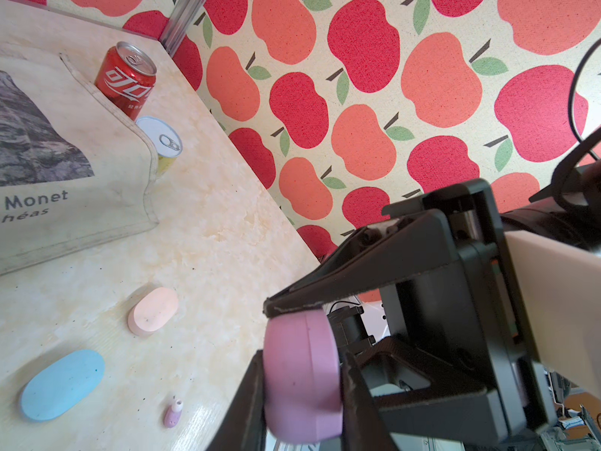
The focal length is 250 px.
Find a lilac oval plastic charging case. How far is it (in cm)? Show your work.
Position in the image: (302, 374)
Endpoints: (265, 379), (340, 374)
Apparent size = sqrt((340 - 265)^2 + (379 - 374)^2) = 75 px
Real size ≈ 2.5 cm
Depth = focal length * real size / apparent size = 250 * 2.5 / 75 = 8.3 cm
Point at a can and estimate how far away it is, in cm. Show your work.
Position in the image: (127, 72)
Endpoints: (112, 102), (141, 50)
Apparent size = sqrt((141 - 112)^2 + (102 - 50)^2) = 60 px
Real size ≈ 8.6 cm
Depth = focal length * real size / apparent size = 250 * 8.6 / 60 = 35.8 cm
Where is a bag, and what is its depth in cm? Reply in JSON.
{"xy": [52, 162], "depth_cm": 26.0}
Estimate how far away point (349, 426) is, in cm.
6.7
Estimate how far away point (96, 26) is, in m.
0.515
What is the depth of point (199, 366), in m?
0.346
